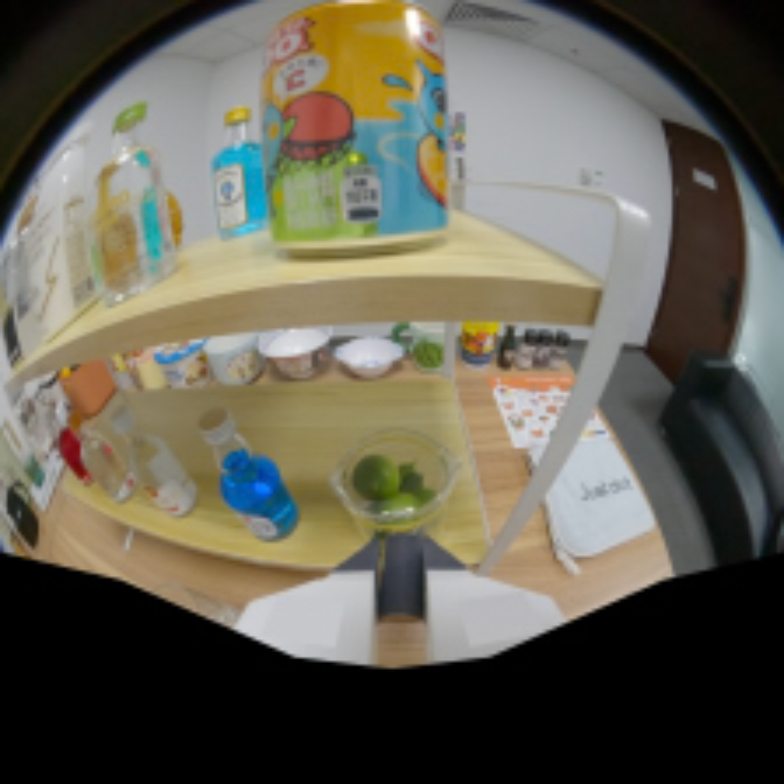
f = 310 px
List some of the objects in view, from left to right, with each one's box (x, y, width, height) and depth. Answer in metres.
- clear glass bottle: [112, 406, 84, 112], 0.155 m
- blue liquid bottle: [200, 410, 98, 132], 0.149 m
- blue liquid bottle: [214, 105, 56, 133], 0.133 m
- white bowl: [259, 329, 73, 49], 0.550 m
- white bowl: [336, 336, 70, 42], 0.601 m
- yellow can: [462, 322, 38, 46], 0.550 m
- small spice jar: [514, 329, 25, 42], 0.568 m
- small spice jar: [532, 329, 21, 39], 0.564 m
- white drawstring bag: [546, 441, 108, 133], 0.322 m
- small spice jar: [550, 329, 20, 42], 0.576 m

